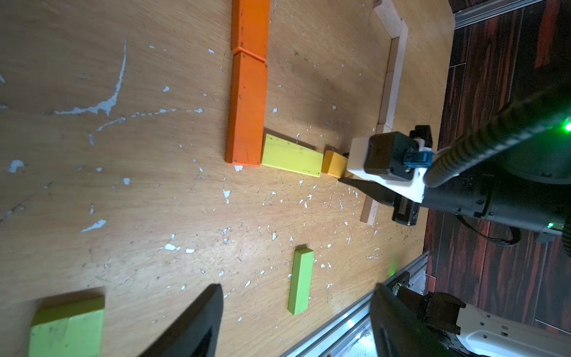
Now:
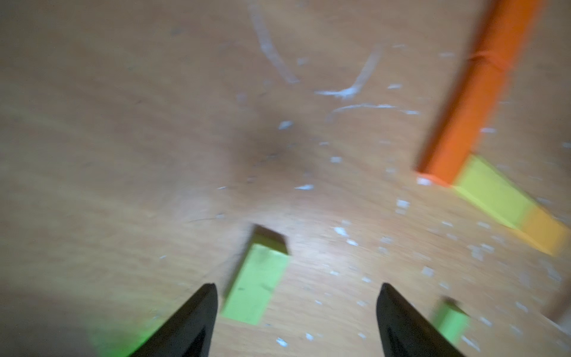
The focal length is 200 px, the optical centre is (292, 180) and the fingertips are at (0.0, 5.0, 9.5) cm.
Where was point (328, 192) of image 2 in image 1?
[134, 217]
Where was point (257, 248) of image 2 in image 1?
[39, 331]
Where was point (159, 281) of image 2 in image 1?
out of view
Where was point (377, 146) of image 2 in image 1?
[175, 151]
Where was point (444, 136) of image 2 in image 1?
[236, 125]
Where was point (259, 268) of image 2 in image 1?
[60, 346]
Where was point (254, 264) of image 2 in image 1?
[47, 347]
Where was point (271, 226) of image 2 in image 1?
[66, 289]
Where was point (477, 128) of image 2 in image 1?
[261, 112]
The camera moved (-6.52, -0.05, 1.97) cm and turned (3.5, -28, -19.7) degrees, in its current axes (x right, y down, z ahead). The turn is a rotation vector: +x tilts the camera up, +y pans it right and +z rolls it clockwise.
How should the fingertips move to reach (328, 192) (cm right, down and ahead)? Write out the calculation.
In image 1: (134, 217)
Lens distortion: small
Corrected for the turn = (134, 217) rotated by (-3.5, 28, 19.7) degrees = (250, 191)
Parallax in x = 250 - 328 = -78 px
Pixels from centre = 250 - 292 = -42 px
Depth = (focal length * move right - pixels from centre * move ahead) / parallax = (200 * (-6.52) - (-42) * 1.97) / (-78) = (-1304 - (-82.74)) / (-78) = -1221.26 / (-78) = 15.7 cm
Right of the camera = (x - centre x) * depth / focal length = (328 - 292) * 15.7 / 200 = 2.8 cm
Down from the camera = (y - centre y) * depth / focal length = (192 - 180) * 15.7 / 200 = 0.9 cm
From the fingertips = (right, down, depth) - fingertips = (2.8, 0.9, 15.7) - (0.0, 5.0, 9.5) = (2.8, -4.1, 6.2) cm
Between the fingers? no
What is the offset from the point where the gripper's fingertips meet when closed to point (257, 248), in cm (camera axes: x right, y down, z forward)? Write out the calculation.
In image 1: (39, 331)
Lens distortion: small
Corrected for the turn = (39, 331) rotated by (-3.5, 28, 19.7) degrees = (178, 241)
Parallax in x = 178 - 257 = -79 px
Pixels from centre = 178 - 292 = -114 px
Depth = (focal length * move right - pixels from centre * move ahead) / parallax = (200 * (-6.52) - (-114) * 1.97) / (-79) = (-1304 - (-224.58)) / (-79) = -1079.42 / (-79) = 13.7 cm
Right of the camera: about -2.4 cm
Down from the camera: about 4.4 cm
From the fingertips = (right, down, depth) - fingertips = (-2.4, 4.4, 13.7) - (0.0, 5.0, 9.5) = (-2.4, -0.6, 4.2) cm
Between the fingers? no
